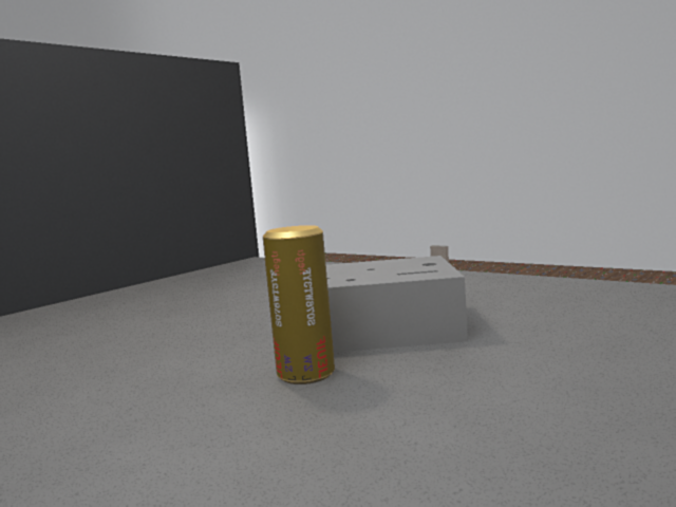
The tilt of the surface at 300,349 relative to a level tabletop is 90 deg.
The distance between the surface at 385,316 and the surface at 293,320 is 121mm.
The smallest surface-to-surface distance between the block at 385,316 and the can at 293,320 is 31mm.
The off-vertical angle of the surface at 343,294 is 0 deg.
